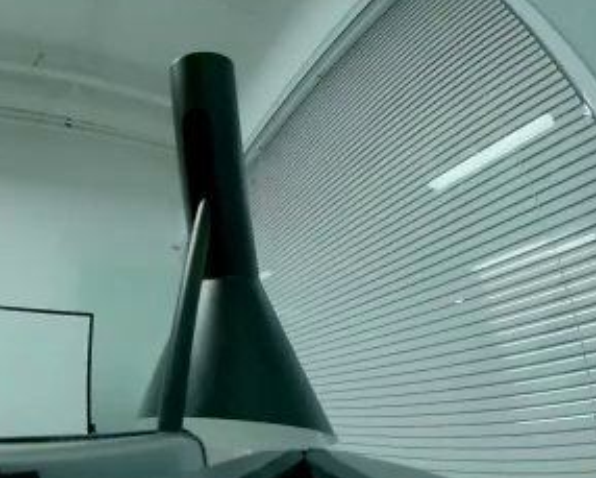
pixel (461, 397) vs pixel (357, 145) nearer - pixel (461, 397)
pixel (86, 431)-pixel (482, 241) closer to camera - pixel (482, 241)
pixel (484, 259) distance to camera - 51.1 cm
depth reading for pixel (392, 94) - 79.7 cm
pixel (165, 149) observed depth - 256.8 cm
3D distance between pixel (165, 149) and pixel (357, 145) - 216.9 cm
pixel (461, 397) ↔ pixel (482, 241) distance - 28.8 cm
